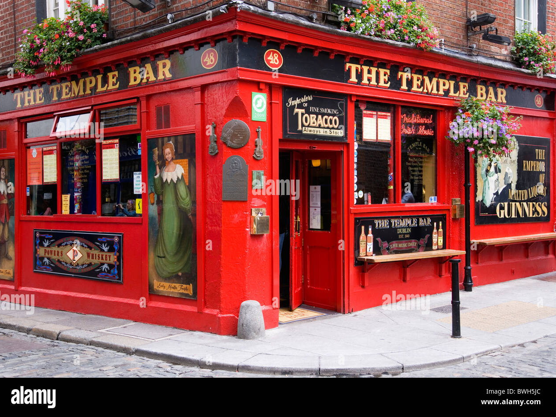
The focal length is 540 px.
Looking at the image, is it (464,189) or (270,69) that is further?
(464,189)

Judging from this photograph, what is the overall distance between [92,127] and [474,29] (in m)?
8.25

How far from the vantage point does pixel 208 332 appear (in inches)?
322

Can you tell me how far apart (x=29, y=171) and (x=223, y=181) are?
5626mm

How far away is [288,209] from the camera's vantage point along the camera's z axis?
386 inches

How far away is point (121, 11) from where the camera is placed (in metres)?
9.75

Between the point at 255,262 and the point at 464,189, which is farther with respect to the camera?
the point at 464,189

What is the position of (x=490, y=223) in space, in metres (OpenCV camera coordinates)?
(4.69, 0.34, 11.99)

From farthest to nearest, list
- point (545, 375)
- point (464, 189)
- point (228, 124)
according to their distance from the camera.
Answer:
point (464, 189), point (228, 124), point (545, 375)

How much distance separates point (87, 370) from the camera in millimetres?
6608

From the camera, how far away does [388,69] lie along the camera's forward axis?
998 cm

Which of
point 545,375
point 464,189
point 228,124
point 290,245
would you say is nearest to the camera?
point 545,375

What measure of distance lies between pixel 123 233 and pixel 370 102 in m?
5.01

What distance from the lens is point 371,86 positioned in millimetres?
9734

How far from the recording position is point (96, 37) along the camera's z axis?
9.90m

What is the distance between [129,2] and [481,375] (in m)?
7.59

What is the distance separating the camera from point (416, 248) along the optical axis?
34.3 ft

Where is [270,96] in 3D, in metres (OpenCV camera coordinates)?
(-0.12, -1.73, 8.40)

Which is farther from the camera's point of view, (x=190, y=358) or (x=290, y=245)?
(x=290, y=245)

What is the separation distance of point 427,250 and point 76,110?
287 inches

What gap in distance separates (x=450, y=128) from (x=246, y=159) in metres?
4.86

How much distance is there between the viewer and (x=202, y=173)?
8370 mm

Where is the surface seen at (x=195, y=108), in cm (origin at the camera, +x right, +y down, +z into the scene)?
(-129, -156, 843)
